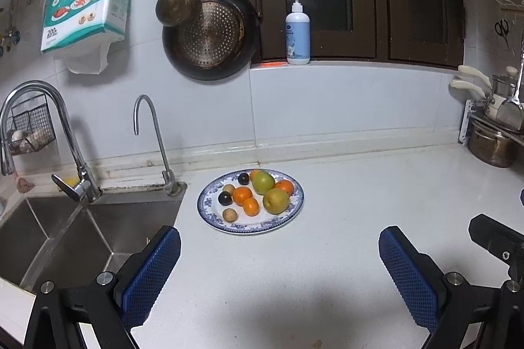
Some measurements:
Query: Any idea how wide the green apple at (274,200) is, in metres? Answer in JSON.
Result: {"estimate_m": 0.049}
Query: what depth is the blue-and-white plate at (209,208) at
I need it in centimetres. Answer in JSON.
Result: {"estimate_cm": 47.2}
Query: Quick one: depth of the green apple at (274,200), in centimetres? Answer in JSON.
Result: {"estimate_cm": 44.2}
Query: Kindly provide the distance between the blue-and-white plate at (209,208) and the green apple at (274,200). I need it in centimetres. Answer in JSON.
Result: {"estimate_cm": 14.0}
